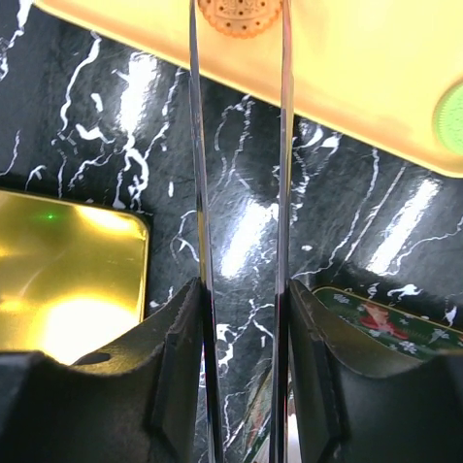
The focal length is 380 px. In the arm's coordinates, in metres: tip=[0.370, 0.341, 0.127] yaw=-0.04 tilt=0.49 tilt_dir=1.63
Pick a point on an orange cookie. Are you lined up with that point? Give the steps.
Orange cookie: pixel (238, 18)
Where the gripper would land: (256, 202)
Offset right in the picture ~ -0.008 m
Offset up in the picture ~ 0.107 m
Picture right, in the arm's axes = (cos(yaw), sin(yaw)) = (cos(-0.04), sin(-0.04)) = (0.999, -0.040)
Picture up, in the arm's axes = (-sin(yaw), cos(yaw)) = (0.040, 0.999)
Move = offset right * picture right + offset up * picture up = -0.008 * (0.999, -0.040) + 0.107 * (0.040, 0.999) = (-0.004, 0.107) m
New position = tip + move = (0.370, 0.341) + (-0.004, 0.107) = (0.366, 0.448) m
Distance to move = sqrt((-0.004)**2 + 0.107**2) = 0.107 m
Lined up (within 0.02 m)? 0.107 >= 0.02, so no
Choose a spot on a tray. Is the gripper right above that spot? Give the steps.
Tray: pixel (378, 63)
Where the gripper would land: (256, 202)
Offset right in the picture ~ 0.070 m
Offset up in the picture ~ 0.085 m
Picture right, in the arm's axes = (cos(yaw), sin(yaw)) = (cos(-0.04), sin(-0.04)) = (0.999, -0.040)
Picture up, in the arm's axes = (-sin(yaw), cos(yaw)) = (0.040, 0.999)
Move = offset right * picture right + offset up * picture up = 0.070 * (0.999, -0.040) + 0.085 * (0.040, 0.999) = (0.073, 0.082) m
New position = tip + move = (0.370, 0.341) + (0.073, 0.082) = (0.443, 0.423) m
Distance to move = sqrt(0.073**2 + 0.082**2) = 0.110 m
Lined up (within 0.02 m)? 0.110 >= 0.02, so no
